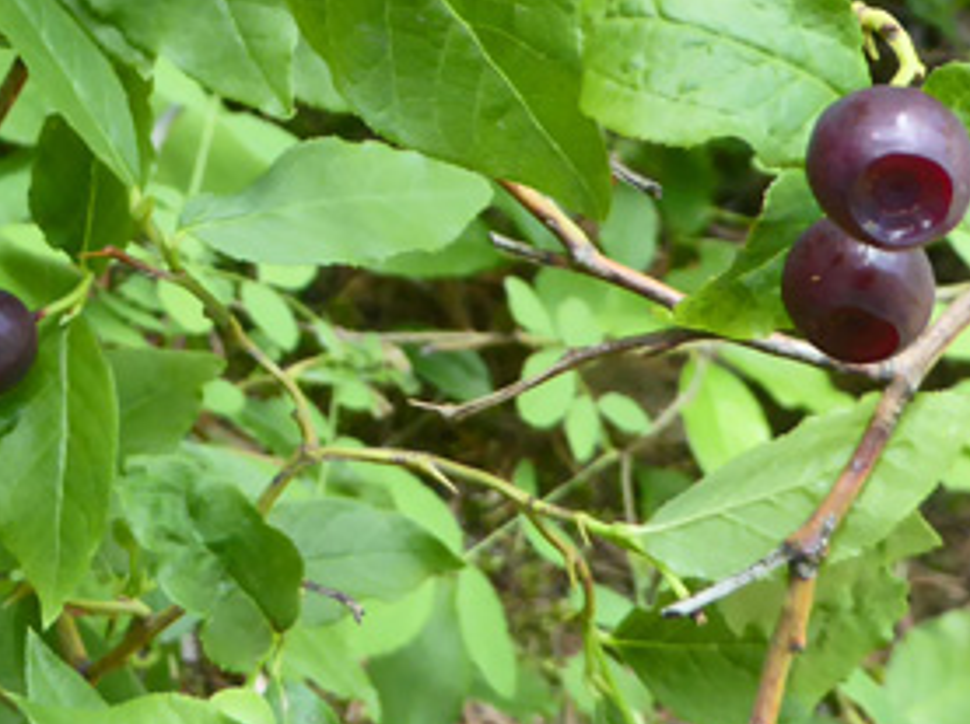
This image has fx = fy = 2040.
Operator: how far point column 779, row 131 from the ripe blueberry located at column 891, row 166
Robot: 0.4 in
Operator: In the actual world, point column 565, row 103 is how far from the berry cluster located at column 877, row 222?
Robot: 0.7 in
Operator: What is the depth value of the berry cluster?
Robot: 4.3 in
